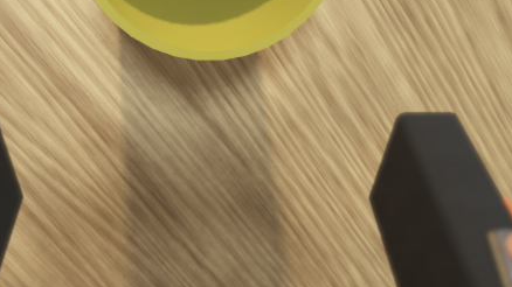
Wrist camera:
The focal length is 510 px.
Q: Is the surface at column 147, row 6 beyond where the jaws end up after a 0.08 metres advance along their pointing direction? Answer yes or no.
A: yes
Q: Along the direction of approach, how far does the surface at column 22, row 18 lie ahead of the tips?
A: 154 millimetres
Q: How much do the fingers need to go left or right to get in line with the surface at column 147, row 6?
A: left: 19 millimetres
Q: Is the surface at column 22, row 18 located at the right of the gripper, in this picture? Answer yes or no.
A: no
